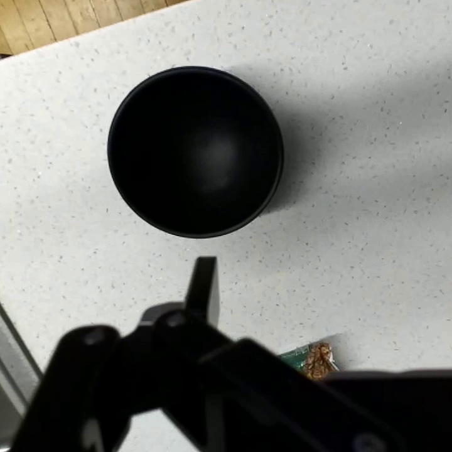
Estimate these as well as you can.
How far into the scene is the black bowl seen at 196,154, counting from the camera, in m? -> About 0.375 metres from the camera.
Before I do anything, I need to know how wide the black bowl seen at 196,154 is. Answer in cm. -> My estimate is 11.9 centimetres.
